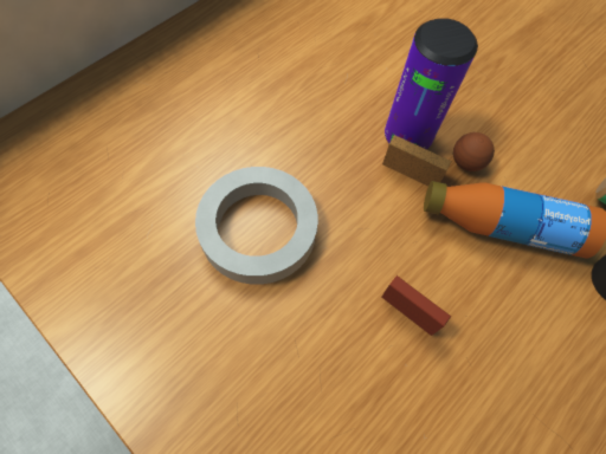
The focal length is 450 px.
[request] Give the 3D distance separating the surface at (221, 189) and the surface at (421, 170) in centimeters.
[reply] 20 cm.
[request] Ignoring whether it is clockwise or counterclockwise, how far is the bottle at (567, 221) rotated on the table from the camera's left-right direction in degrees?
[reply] 14 deg.
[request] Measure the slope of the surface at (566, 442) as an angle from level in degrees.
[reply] 0 deg.
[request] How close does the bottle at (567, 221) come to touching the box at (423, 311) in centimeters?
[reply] 8 cm.
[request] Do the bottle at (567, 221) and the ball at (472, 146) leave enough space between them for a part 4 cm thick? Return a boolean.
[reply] False
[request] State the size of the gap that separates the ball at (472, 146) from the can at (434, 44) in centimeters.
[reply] 2 cm.
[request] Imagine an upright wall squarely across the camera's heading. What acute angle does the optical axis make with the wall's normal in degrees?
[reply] 64 deg.
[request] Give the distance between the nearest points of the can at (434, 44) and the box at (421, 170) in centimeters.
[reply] 1 cm.
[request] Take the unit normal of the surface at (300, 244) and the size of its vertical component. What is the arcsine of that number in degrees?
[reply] 90 deg.
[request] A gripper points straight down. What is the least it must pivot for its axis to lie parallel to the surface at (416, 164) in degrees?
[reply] 0 deg.
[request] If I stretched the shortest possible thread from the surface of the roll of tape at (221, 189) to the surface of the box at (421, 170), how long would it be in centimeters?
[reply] 9 cm.
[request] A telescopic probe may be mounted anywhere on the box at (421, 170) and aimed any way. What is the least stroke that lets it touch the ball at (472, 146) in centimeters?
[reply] 2 cm.
